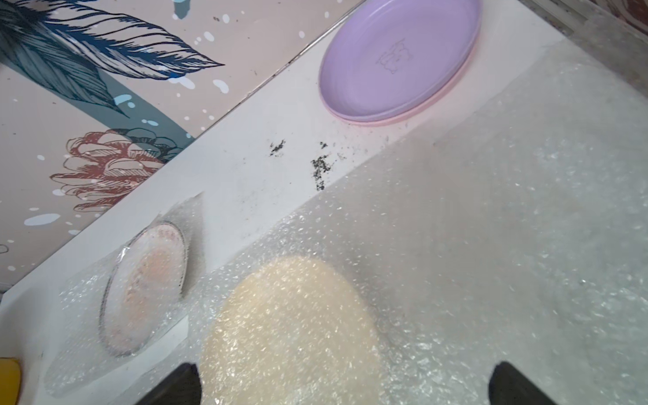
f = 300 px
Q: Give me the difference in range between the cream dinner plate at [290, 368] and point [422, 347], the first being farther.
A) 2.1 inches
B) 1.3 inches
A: A
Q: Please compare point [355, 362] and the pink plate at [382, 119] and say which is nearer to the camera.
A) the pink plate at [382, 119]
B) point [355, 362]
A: B
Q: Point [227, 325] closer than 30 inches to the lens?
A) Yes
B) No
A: A
